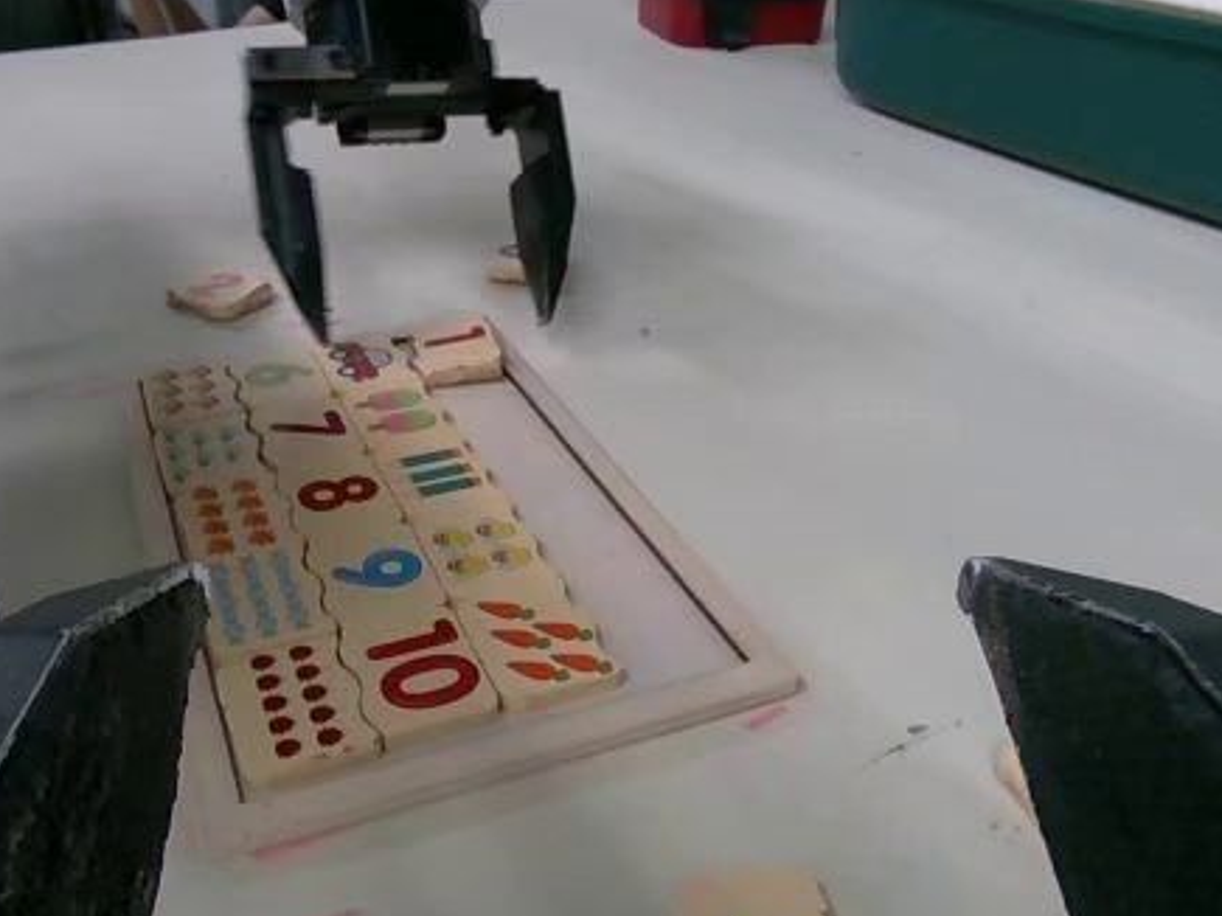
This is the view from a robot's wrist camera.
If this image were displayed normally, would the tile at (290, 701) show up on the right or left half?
left
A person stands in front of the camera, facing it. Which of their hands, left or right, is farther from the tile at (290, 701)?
left
